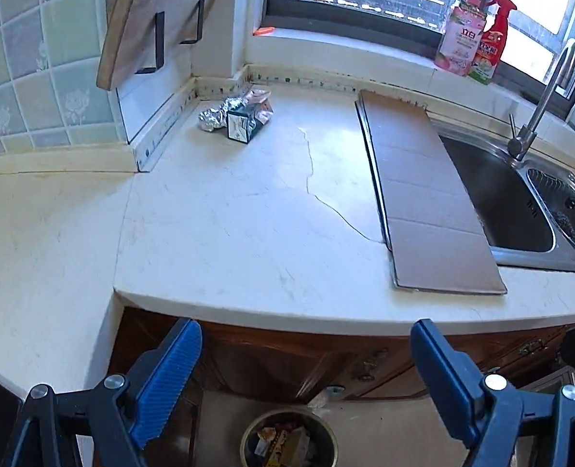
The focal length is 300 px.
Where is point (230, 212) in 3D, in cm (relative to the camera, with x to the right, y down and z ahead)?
(-6.8, -2.5, 35.6)

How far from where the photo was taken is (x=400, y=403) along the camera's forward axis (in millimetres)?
883

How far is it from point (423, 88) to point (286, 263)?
0.595m

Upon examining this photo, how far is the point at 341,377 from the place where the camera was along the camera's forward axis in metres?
0.479

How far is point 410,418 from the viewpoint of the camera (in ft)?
2.780

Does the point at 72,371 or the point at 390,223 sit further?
the point at 390,223

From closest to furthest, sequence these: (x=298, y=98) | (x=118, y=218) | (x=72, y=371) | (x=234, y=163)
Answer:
1. (x=72, y=371)
2. (x=118, y=218)
3. (x=234, y=163)
4. (x=298, y=98)

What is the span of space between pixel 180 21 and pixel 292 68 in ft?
1.103

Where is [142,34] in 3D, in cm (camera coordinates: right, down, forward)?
(-16.5, -21.9, 24.8)

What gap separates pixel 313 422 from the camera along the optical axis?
2.210 ft

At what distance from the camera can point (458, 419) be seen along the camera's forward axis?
6.0cm

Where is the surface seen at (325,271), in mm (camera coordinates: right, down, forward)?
(40, 40, 312)

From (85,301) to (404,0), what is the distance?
0.937 m

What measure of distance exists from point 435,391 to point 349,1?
86.4cm

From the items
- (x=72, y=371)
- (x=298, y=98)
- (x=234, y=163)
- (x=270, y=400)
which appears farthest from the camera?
(x=270, y=400)

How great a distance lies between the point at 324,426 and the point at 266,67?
0.876 m

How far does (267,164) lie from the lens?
16.71 inches

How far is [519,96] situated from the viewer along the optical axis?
0.637 meters

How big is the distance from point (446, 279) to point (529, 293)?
0.159 meters

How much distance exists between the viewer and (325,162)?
44.1cm

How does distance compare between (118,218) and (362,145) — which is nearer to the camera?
(118,218)

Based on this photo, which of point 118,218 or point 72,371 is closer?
point 72,371

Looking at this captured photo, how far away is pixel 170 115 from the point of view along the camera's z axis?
45.7 centimetres
